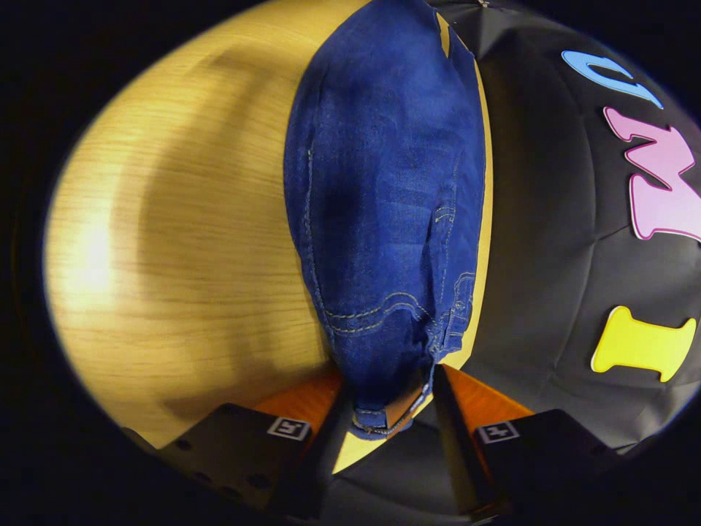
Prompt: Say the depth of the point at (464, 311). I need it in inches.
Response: approx. 10.1 in

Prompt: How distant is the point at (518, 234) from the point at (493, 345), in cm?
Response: approx. 27.3 cm

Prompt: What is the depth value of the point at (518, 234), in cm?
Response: approx. 37.4 cm

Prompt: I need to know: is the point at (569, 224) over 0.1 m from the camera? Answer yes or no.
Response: yes

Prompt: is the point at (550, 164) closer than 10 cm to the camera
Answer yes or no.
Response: no

